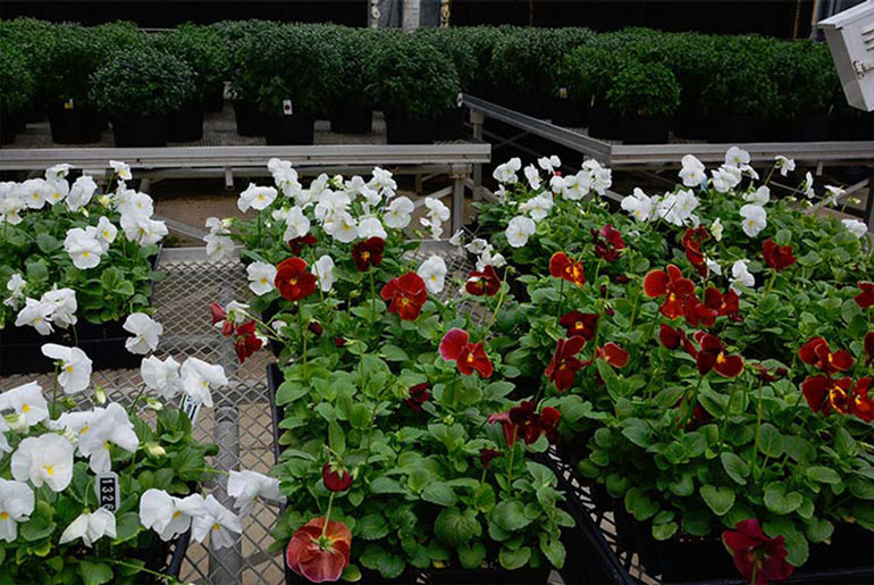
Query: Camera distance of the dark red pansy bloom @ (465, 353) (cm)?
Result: Roughly 122.9 cm from the viewpoint.
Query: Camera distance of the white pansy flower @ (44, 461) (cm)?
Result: Roughly 110.3 cm from the viewpoint.
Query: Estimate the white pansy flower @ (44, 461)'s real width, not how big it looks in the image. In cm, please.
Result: Maybe 5.5 cm.
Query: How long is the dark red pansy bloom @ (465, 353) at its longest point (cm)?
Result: 6.3 cm, roughly.
